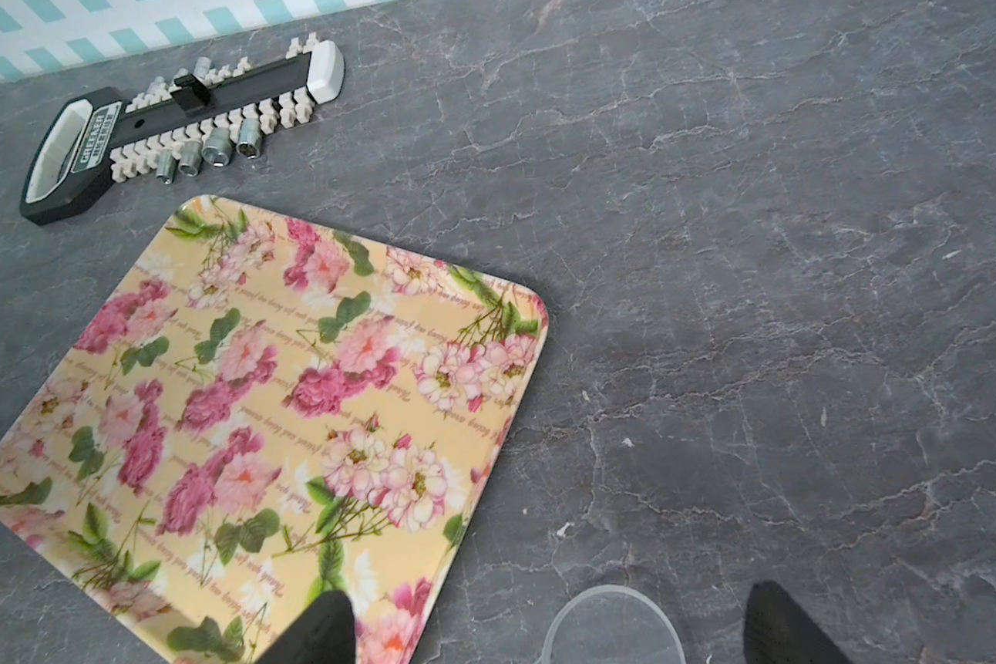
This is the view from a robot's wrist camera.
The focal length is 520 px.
The tray at (263, 383) is at a depth of 11.9 inches.
I need to move sideways to line up with the tray at (263, 383), and the move is 6.5 inches to the left.
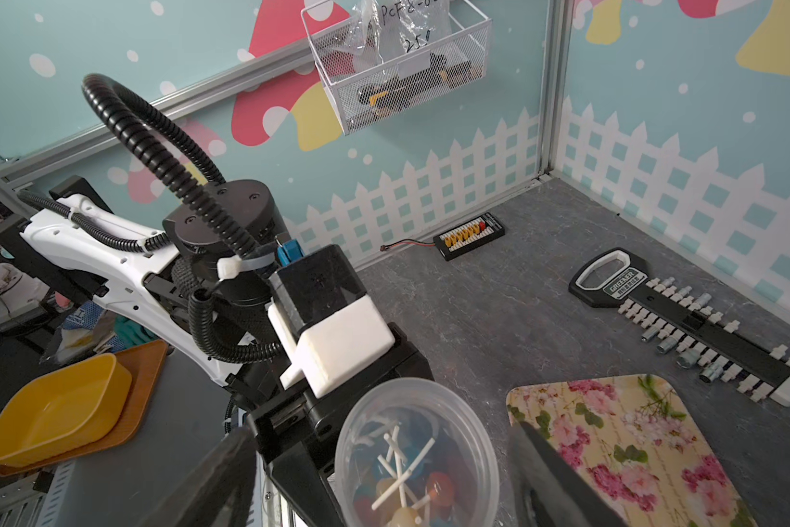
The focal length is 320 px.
The candies at (406, 494) is at a depth of 4.4 inches.
I need to move sideways to line up with the candies at (406, 494), and the move is 0.4 inches to the right.
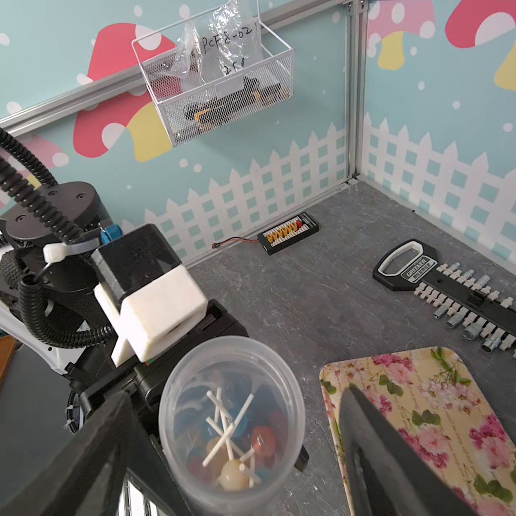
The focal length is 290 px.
The open jar at (291, 403) is at a depth of 4.6 inches.
I need to move sideways to line up with the open jar at (291, 403), and the move is 0.9 inches to the right.
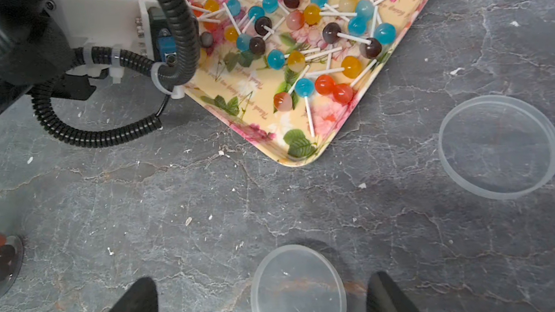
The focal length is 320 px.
The tray at (254, 122) is at a depth of 9.9 inches.
I need to move sideways to line up with the tray at (254, 122), and the move is 0.2 inches to the left.
